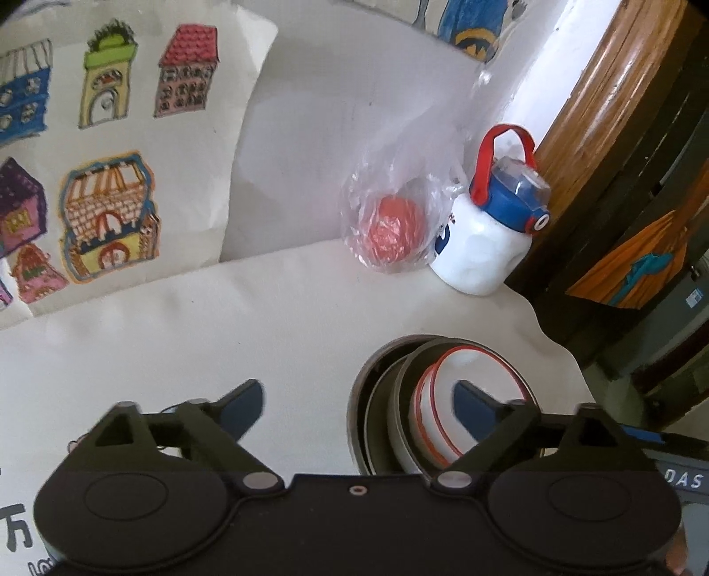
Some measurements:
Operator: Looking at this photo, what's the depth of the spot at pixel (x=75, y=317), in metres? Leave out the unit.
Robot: 0.195
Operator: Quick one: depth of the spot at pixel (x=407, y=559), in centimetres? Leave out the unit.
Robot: 3.9
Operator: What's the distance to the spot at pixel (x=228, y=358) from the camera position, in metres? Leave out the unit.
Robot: 0.233
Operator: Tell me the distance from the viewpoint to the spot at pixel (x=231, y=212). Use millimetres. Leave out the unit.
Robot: 257
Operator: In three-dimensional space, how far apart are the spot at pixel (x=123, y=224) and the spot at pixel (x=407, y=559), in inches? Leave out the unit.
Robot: 10.0
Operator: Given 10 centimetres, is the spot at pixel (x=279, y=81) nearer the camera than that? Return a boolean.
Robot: false
